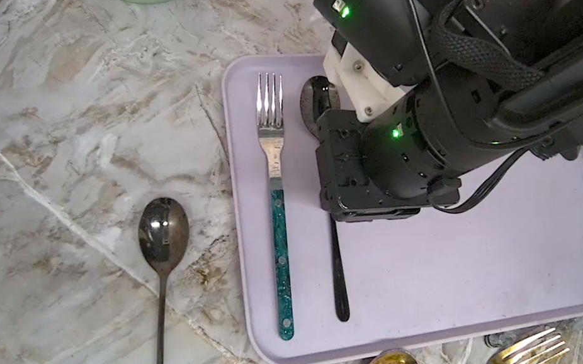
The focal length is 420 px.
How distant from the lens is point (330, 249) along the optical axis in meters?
0.35

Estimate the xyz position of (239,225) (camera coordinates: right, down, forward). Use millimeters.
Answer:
(-40, 33, 338)

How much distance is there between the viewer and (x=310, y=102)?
380 millimetres

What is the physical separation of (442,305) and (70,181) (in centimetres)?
32.0

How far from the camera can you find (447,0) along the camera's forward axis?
0.17 meters

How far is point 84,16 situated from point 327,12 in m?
0.30

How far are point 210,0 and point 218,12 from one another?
1.6 centimetres

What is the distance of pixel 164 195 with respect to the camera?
0.35 meters

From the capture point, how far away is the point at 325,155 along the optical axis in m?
0.28

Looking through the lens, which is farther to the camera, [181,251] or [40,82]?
[40,82]

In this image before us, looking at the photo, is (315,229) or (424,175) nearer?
(424,175)

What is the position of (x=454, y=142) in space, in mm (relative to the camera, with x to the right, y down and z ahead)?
(81, -18, 206)

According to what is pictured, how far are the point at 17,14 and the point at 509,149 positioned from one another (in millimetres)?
419

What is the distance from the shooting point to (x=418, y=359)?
33.7 centimetres

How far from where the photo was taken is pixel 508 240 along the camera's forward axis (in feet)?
1.26

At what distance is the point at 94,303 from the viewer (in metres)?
0.32

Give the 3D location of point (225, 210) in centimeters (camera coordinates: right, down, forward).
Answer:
(-5.5, 2.3, 35.6)

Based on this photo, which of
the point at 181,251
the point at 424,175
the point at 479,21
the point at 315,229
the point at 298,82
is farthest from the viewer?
the point at 298,82

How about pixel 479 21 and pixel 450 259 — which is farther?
pixel 450 259

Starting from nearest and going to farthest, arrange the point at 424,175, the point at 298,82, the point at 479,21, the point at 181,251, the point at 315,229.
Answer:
the point at 479,21, the point at 424,175, the point at 181,251, the point at 315,229, the point at 298,82

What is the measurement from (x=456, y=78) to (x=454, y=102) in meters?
0.01

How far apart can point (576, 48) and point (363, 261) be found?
24.2cm

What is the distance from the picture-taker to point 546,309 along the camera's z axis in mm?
367
